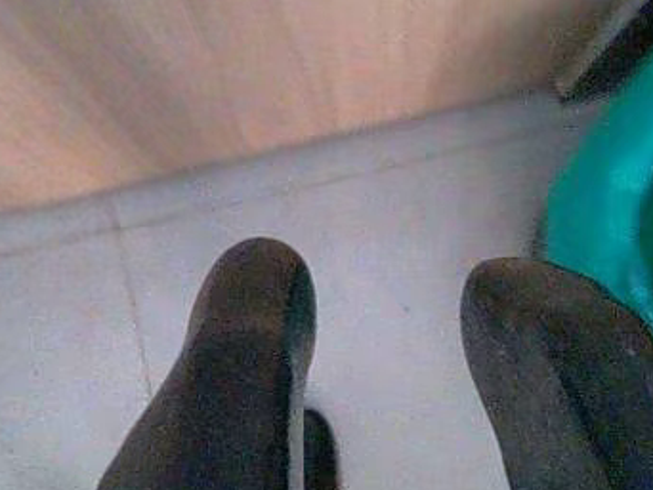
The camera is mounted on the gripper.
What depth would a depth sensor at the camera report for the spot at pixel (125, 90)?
45.0 centimeters
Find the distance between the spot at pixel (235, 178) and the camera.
66.7 centimeters
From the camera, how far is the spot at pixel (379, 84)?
54.8 centimeters
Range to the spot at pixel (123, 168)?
61.4 centimeters
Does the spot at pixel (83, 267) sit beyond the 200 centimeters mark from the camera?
no
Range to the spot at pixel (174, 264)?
65.7 centimeters
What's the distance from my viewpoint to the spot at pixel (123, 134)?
53.0 centimeters
